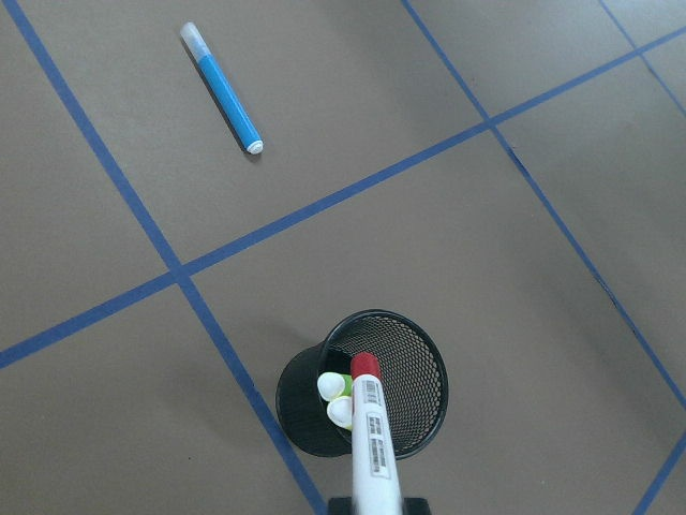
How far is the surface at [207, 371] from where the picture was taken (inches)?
14.0 in

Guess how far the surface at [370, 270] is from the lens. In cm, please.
44.1 cm

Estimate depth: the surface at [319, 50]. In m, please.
0.512 m

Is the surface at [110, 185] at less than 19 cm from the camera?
no

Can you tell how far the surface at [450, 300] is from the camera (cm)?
46.4 cm

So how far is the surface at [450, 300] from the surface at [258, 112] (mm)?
248 mm

